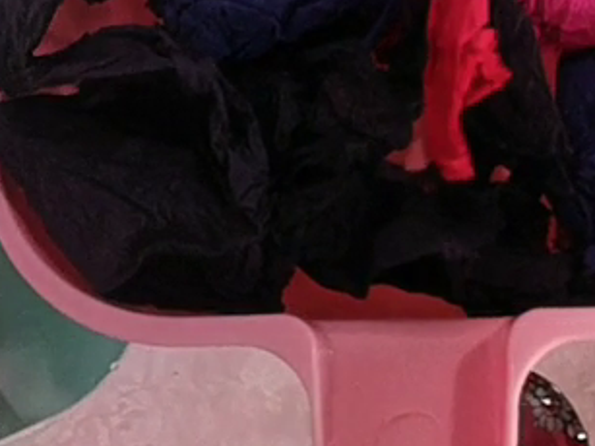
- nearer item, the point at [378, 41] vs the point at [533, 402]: the point at [378, 41]
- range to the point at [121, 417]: 41.8 cm
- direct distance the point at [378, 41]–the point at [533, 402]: 57.1 cm
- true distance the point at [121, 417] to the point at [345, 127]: 36.9 cm
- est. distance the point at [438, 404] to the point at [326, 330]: 1.6 cm
